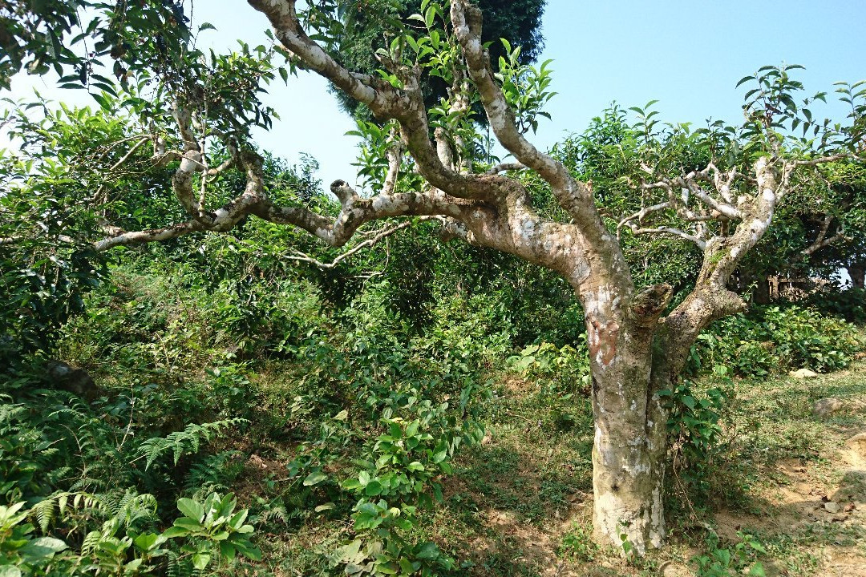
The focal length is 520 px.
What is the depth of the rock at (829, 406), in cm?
607.4
